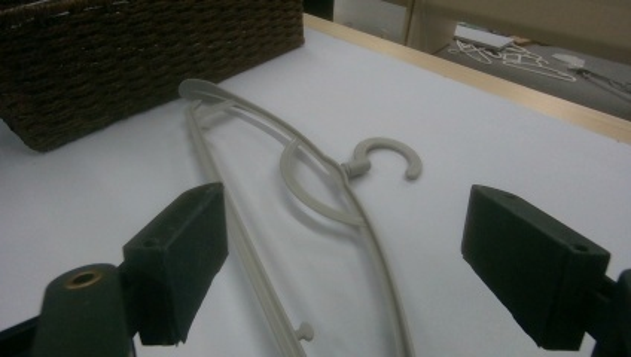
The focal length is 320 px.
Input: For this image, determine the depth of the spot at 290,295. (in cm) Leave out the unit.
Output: 21.6
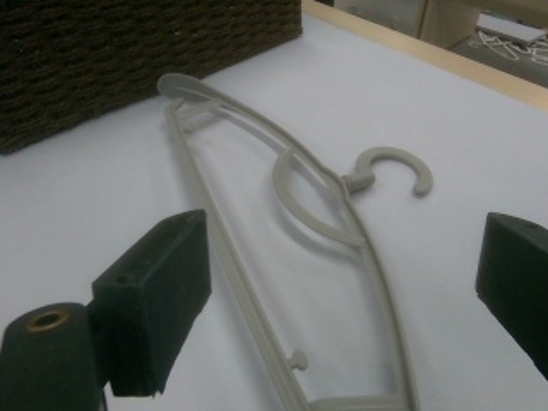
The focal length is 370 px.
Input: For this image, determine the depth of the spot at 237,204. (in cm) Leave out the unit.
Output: 29.5
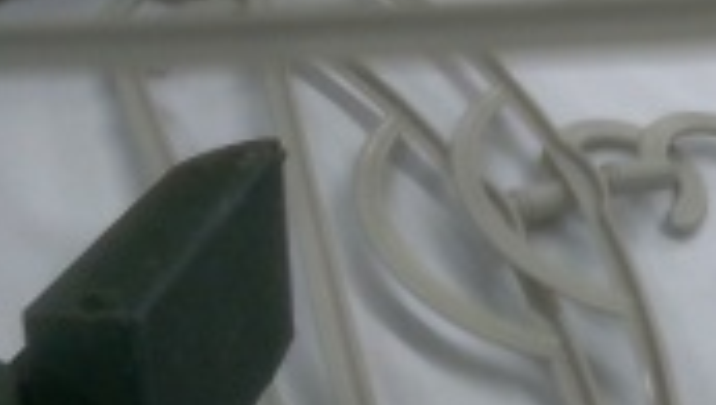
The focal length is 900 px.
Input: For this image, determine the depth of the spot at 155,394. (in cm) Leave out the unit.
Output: 7.3
